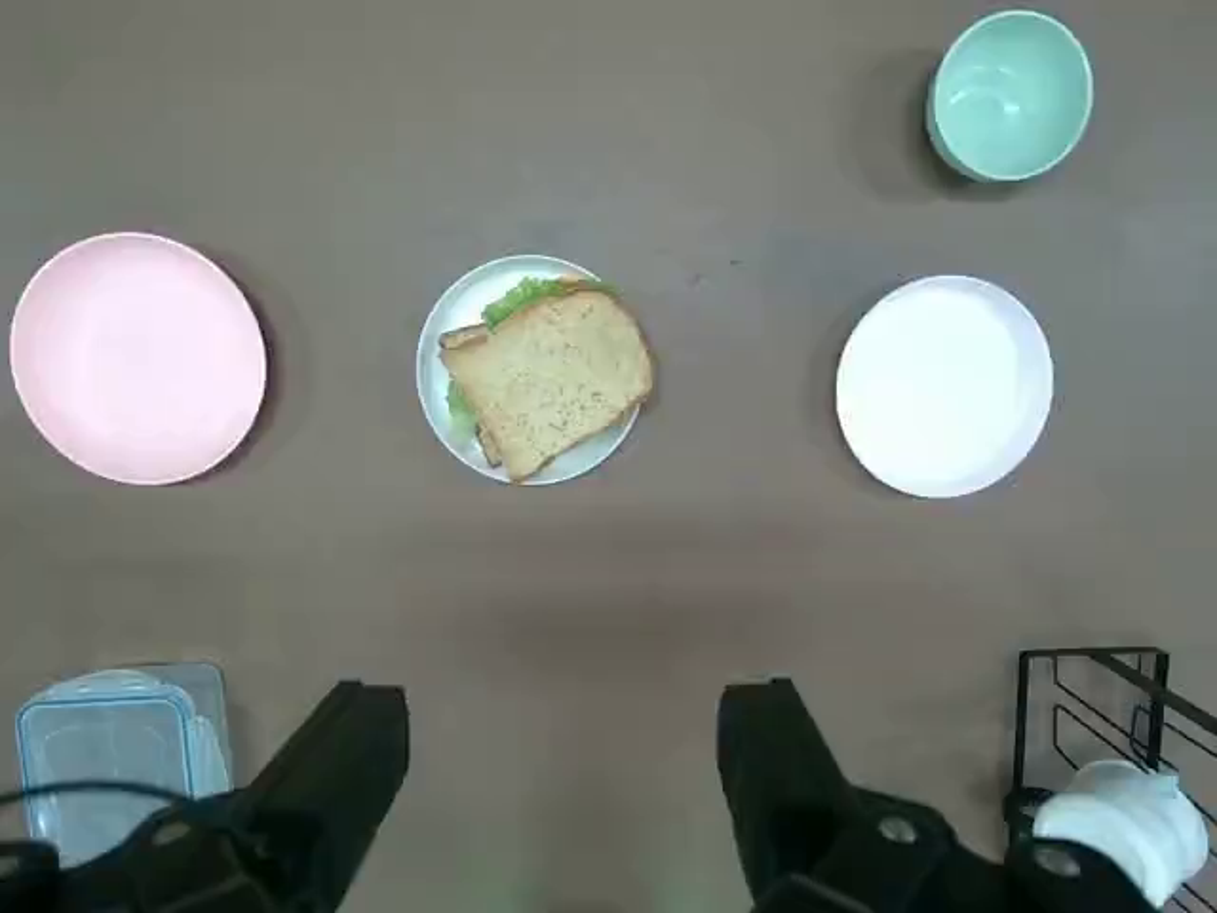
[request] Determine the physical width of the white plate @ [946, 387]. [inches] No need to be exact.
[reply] 7 inches.
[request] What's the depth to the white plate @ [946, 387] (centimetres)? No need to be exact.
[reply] 62 centimetres.
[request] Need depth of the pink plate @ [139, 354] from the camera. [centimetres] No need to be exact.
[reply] 60 centimetres.
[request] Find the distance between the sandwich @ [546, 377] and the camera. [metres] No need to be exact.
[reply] 0.55 metres.
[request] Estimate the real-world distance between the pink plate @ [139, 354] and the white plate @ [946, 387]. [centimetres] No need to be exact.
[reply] 67 centimetres.
